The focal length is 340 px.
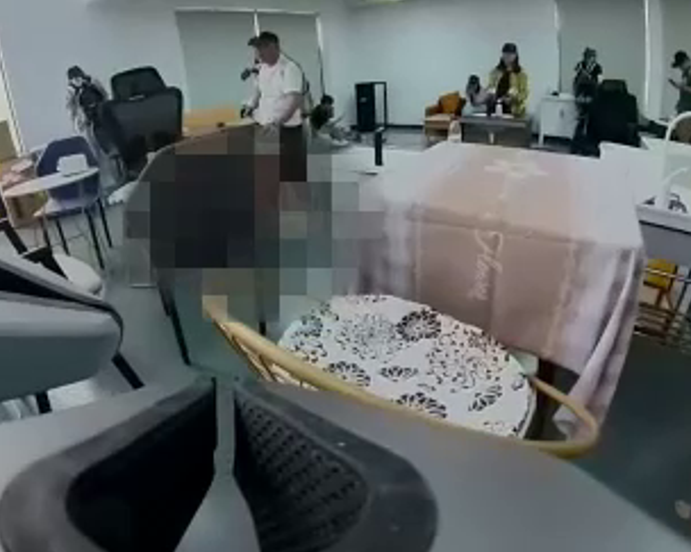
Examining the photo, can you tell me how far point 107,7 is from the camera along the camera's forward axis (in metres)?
2.539

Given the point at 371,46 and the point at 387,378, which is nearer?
the point at 387,378

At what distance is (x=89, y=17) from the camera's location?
2422mm

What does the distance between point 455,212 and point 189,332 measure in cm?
109.4

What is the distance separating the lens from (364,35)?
5.519 m

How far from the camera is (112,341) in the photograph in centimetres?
9.8

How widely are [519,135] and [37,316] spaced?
415.7cm

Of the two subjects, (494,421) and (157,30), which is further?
(157,30)

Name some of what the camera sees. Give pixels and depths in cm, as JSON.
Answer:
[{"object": "cushion", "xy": [405, 360], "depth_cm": 64.5}]

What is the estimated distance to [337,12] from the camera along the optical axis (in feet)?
17.561

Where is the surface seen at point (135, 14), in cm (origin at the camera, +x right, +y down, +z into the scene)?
(-232.5, -317.3, 283.1)

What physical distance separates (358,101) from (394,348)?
6.228 m

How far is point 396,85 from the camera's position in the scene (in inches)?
229.88

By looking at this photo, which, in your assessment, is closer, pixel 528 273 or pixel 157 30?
pixel 528 273

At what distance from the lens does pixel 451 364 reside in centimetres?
63.2

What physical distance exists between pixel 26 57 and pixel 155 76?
2597 mm

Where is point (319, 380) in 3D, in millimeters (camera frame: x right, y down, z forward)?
(-16, 71, 240)

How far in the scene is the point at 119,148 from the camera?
1592 mm
